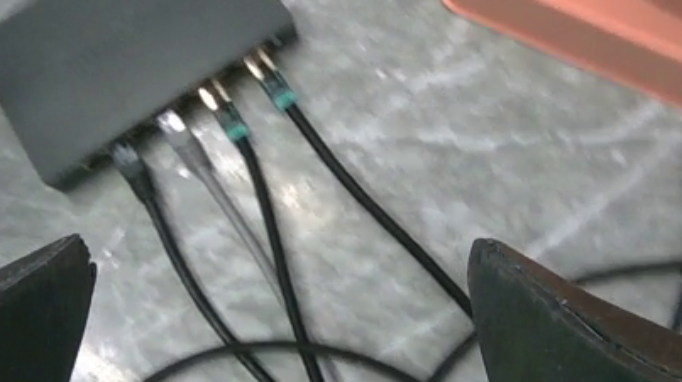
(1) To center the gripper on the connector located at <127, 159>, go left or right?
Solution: left
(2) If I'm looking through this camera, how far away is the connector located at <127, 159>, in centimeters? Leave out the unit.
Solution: 35.4
